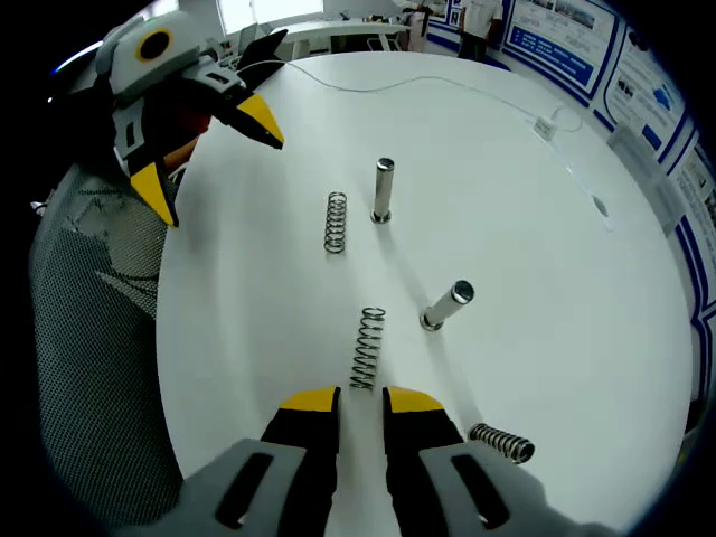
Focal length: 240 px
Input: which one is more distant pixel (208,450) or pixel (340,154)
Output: pixel (340,154)
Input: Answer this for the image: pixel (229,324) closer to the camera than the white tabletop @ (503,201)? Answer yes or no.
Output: yes
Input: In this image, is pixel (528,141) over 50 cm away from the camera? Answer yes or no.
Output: no
